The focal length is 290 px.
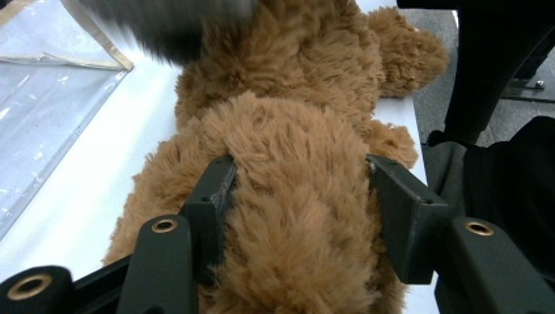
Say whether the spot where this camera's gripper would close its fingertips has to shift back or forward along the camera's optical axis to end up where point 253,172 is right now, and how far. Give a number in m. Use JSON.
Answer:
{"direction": "back", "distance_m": 0.022}

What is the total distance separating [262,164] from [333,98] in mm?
95

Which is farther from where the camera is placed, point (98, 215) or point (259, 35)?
point (98, 215)

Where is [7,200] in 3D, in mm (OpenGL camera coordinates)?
(-212, -34, -221)

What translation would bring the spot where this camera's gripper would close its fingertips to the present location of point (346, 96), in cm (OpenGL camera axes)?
(3.3, 4.5, -6.3)

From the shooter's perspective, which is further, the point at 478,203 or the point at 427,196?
the point at 478,203

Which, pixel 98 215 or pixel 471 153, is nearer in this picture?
pixel 98 215

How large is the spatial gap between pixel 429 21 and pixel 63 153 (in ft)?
5.088

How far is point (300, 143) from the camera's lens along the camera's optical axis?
9.5cm

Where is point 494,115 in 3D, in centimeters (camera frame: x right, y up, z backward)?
(81.7, 15.6, -106.3)

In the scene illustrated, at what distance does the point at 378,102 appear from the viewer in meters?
0.257

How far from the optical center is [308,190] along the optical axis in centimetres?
8.5

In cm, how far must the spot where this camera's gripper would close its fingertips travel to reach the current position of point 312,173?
2.4

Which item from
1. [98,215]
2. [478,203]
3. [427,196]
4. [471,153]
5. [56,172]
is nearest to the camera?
[427,196]

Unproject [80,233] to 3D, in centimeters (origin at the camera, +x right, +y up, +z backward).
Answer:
(-14.2, -5.5, -20.2)

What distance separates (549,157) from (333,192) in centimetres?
29.2

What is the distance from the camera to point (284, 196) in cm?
8.4

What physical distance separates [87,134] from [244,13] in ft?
0.636

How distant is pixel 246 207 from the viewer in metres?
0.083

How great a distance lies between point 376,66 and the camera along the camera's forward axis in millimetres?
195

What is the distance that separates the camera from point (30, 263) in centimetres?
19.2

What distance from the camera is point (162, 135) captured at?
249 mm

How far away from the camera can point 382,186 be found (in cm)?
8.9

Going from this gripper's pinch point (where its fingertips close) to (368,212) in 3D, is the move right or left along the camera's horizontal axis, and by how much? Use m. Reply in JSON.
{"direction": "right", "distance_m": 0.019}

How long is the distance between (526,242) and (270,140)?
25.4 centimetres

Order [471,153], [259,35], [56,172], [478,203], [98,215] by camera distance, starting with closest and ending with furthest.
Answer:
[259,35]
[98,215]
[56,172]
[478,203]
[471,153]

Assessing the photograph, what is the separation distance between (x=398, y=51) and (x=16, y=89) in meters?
0.377
